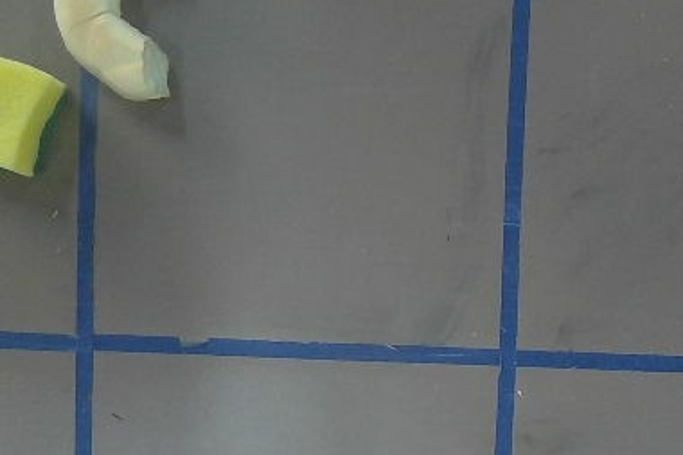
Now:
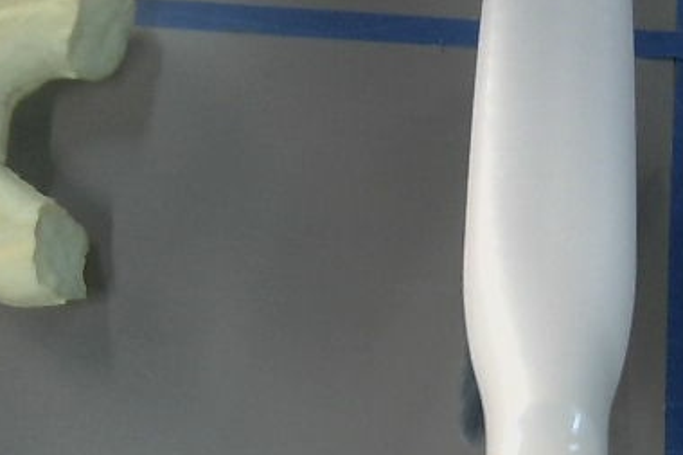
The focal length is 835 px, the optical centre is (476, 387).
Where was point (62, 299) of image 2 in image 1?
[158, 95]
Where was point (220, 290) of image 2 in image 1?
[245, 92]
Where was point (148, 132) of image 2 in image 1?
out of view
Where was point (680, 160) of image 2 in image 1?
[517, 9]
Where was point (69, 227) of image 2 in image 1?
[159, 54]
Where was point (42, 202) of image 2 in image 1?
[144, 39]
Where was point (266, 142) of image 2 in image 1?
[269, 2]
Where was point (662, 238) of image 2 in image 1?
[505, 58]
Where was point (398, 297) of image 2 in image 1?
[348, 95]
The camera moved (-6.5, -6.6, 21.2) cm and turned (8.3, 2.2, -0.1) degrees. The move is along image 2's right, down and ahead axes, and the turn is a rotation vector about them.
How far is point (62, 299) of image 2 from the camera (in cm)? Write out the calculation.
In image 1: (158, 95)
Lens distortion: small
Without the rotation = (158, 95) rotated by (-8.3, -2.2, 0.1) degrees = (134, 221)
Parallax in y = 221 - 299 = -78 px
Pixels from centre = 221 - 387 = -166 px
Depth = (focal length * move down - pixels from centre * move ahead) / parallax = (835 * (-6.6) - (-166) * 21.2) / (-78) = (-5511 - (-3519.2)) / (-78) = -1991.8 / (-78) = 25.5 cm
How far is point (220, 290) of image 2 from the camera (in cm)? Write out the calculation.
In image 1: (245, 92)
Lens distortion: small
Without the rotation = (245, 92) rotated by (-8.3, -2.2, 0.1) degrees = (220, 219)
Parallax in y = 219 - 290 = -71 px
Pixels from centre = 219 - 387 = -168 px
Depth = (focal length * move down - pixels from centre * move ahead) / parallax = (835 * (-6.6) - (-168) * 21.2) / (-71) = (-5511 - (-3561.6)) / (-71) = -1949.4 / (-71) = 27.5 cm
